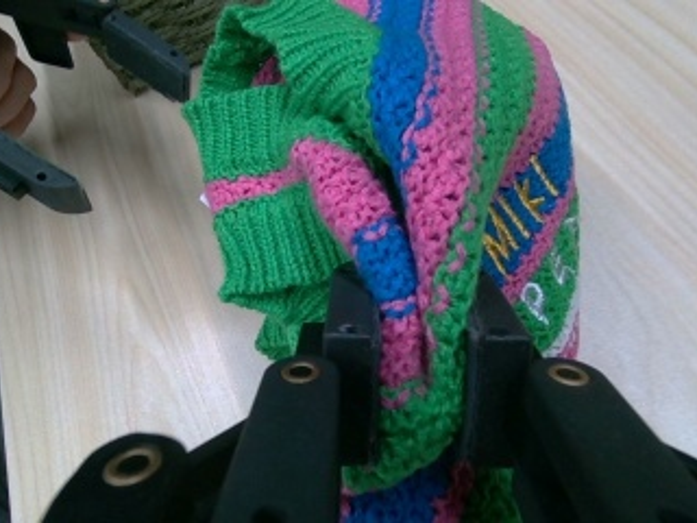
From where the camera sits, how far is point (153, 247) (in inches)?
9.62

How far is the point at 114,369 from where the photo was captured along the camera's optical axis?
21.7cm

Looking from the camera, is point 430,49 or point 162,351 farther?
point 162,351

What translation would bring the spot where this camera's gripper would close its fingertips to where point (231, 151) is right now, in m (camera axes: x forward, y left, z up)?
(0.003, 0.039, 0.033)

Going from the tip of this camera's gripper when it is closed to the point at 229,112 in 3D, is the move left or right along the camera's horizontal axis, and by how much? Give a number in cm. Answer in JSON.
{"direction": "left", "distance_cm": 4.0}

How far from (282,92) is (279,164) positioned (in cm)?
1.7

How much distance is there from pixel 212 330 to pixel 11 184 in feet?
0.310

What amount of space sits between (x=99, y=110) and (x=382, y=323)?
295mm

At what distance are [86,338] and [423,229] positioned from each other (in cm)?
20.5

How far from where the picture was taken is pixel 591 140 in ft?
0.702

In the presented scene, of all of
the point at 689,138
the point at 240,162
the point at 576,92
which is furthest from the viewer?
the point at 576,92

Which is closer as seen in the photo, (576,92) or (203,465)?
(203,465)

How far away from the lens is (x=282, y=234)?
0.107m

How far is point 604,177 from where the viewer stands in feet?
0.671

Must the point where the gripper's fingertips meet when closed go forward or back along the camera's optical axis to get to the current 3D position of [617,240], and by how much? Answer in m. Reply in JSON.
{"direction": "forward", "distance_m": 0.079}

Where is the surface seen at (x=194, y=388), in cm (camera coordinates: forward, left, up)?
(20.4, 6.6, -5.5)

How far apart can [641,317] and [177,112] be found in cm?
26.5

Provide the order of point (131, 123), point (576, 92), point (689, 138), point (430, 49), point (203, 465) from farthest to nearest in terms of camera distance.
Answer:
point (131, 123) → point (576, 92) → point (689, 138) → point (430, 49) → point (203, 465)

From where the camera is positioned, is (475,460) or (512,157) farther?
(512,157)

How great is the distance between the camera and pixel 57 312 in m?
0.239

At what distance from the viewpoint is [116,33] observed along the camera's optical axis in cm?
19.8

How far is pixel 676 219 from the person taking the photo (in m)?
0.189

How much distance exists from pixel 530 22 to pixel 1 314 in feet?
1.047

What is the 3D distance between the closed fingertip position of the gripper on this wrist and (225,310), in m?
0.127

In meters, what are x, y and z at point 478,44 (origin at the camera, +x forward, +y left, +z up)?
(0.093, -0.026, 0.043)

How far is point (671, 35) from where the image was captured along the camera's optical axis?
23.0 centimetres

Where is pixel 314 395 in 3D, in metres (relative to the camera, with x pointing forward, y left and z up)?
(0.064, 0.004, -0.018)
